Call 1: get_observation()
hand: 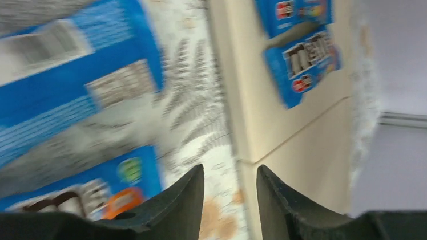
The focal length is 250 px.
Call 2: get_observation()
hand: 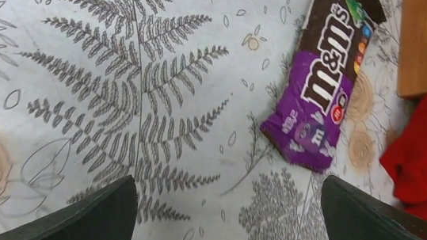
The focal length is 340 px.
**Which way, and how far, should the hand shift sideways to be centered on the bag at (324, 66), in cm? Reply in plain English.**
The arm's lateral step to align the jaws with the bag at (324, 66) is 5.8 centimetres to the right.

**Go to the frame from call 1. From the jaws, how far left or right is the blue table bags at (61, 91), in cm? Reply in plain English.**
To line the gripper up with the blue table bags at (61, 91), it needs to move 8.8 centimetres to the left.

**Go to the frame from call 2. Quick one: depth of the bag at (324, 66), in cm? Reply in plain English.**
The camera sees the bag at (324, 66) at a depth of 20.6 centimetres.

